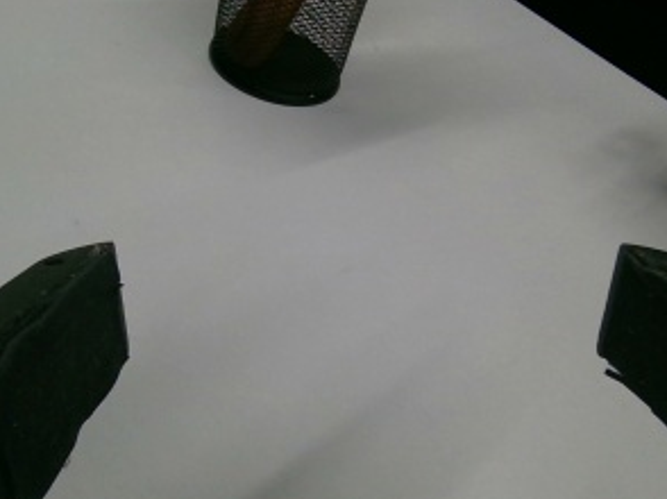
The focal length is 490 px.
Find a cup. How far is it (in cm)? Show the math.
Location: (289, 41)
Edge pixels: (209, 47), (350, 47)
Size in pixels = 350 - 209 = 141 px
Actual size ≈ 8.3 cm
Depth = focal length · actual size / size in pixels = 490 · 8.3 / 141 = 28.8 cm
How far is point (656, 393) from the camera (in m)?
0.08
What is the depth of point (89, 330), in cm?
7.8
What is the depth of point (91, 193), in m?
0.20
